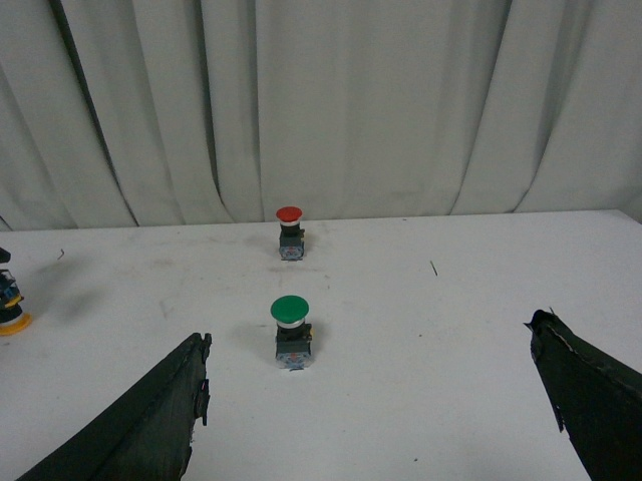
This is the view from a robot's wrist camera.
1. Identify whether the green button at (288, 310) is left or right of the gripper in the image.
left
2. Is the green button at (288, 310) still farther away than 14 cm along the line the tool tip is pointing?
yes
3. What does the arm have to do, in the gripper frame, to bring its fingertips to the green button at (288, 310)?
left 4.2 cm, down 18.9 cm and forward 24.1 cm
